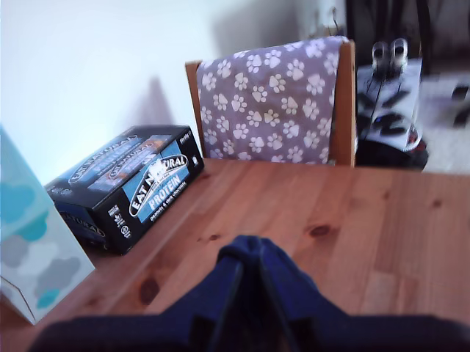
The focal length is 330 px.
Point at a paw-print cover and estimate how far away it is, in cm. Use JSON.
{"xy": [272, 102], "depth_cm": 61.0}
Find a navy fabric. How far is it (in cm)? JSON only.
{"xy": [286, 282], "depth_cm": 9.6}
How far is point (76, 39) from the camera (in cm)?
54.8
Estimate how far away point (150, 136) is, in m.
0.605
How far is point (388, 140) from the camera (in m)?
1.180
